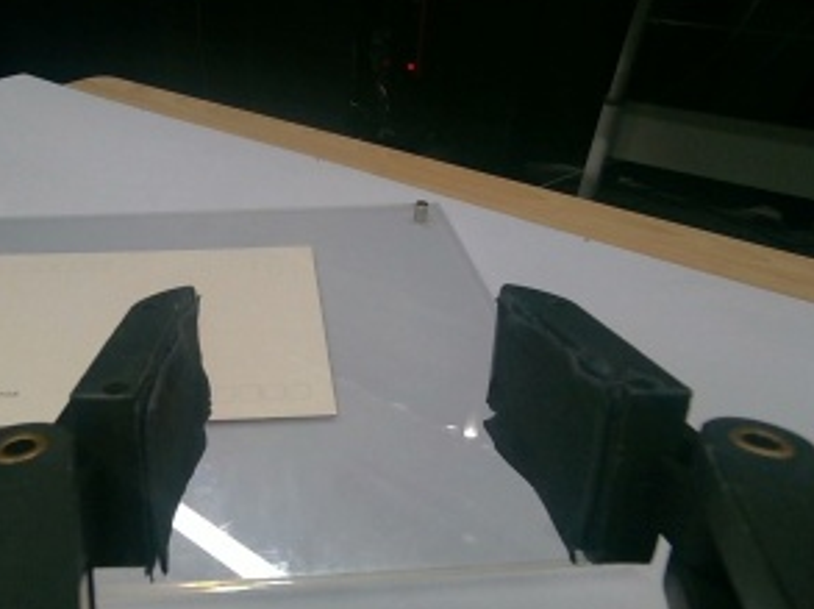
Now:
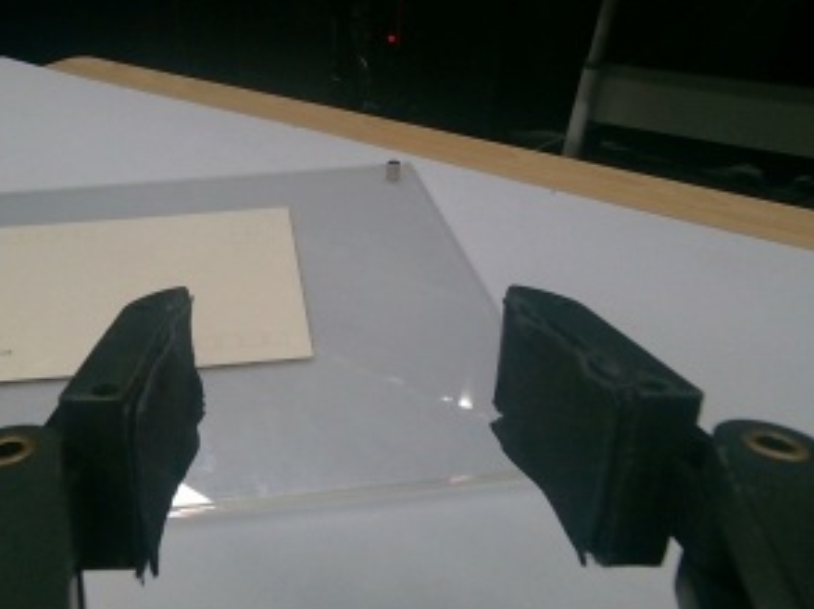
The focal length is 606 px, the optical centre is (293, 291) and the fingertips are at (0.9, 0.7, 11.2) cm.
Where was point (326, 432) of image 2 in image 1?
[351, 501]
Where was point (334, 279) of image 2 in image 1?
[360, 327]
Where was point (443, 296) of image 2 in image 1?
[474, 351]
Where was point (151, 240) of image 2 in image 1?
[169, 276]
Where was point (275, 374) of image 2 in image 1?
[298, 430]
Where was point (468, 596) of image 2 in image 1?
out of view
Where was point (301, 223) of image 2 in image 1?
[325, 264]
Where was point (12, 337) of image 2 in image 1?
[19, 377]
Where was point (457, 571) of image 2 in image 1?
out of view
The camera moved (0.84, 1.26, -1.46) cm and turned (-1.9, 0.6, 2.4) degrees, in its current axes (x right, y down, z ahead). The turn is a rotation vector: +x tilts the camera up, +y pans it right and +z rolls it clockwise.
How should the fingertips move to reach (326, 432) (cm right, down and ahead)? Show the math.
In image 1: (351, 501)
Lens distortion: small
With the camera's turn undone = (351, 501) rotated by (1.9, -0.6, -2.4) degrees = (352, 476)
Shift in y = 476 - 432 = 44 px
Pixels from centre = 476 - 291 = 185 px
Depth = (focal length × move down - pixels from centre × move ahead) / shift = (606 × 1.26 - 185 × (-1.46)) / 44 = (763.56 - (-270.1)) / 44 = 1033.66 / 44 = 23.5 cm
Right of the camera = (x - centre x) × depth / focal length = (326 - 293) × 23.5 / 606 = 1.3 cm
Down from the camera = (y - centre y) × depth / focal length = (432 - 291) × 23.5 / 606 = 5.5 cm
Offset = (right, down, depth) - fingertips = (1.3, 5.5, 23.5) - (0.9, 0.7, 11.2) = (0.4, 4.8, 12.3) cm
Between the fingers? no
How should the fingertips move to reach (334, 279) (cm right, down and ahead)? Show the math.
In image 1: (360, 327)
Lens distortion: small
With the camera's turn undone = (360, 327) rotated by (1.9, -0.6, -2.4) degrees = (355, 304)
Shift in y = 304 - 279 = 25 px
Pixels from centre = 304 - 291 = 13 px
Depth = (focal length × move down - pixels from centre × move ahead) / shift = (606 × 1.26 - 13 × (-1.46)) / 25 = (763.56 - (-18.98)) / 25 = 782.54 / 25 = 31.3 cm
Right of the camera = (x - centre x) × depth / focal length = (334 - 293) × 31.3 / 606 = 2.1 cm
Down from the camera = (y - centre y) × depth / focal length = (279 - 291) × 31.3 / 606 = -0.6 cm
Offset = (right, down, depth) - fingertips = (2.1, -0.6, 31.3) - (0.9, 0.7, 11.2) = (1.2, -1.3, 20.1) cm
Between the fingers? no
